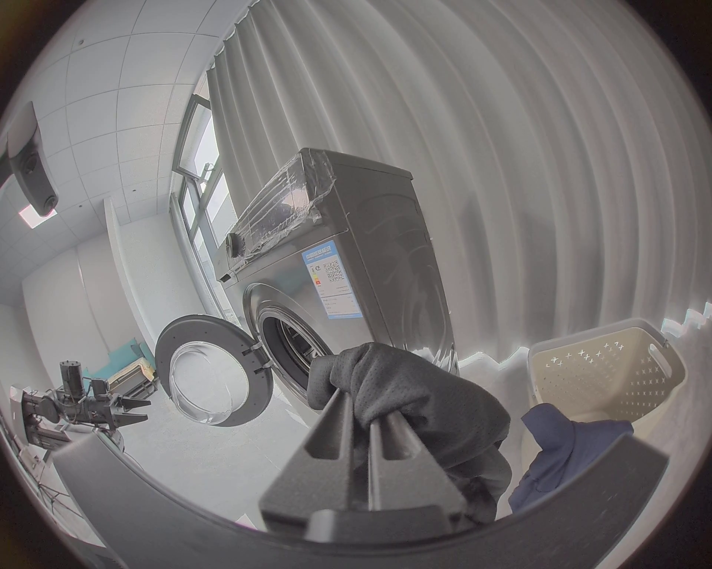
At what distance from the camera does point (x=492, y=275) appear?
about 59.4cm
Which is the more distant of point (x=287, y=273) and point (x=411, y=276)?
point (x=411, y=276)
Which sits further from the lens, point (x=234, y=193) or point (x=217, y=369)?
point (x=234, y=193)
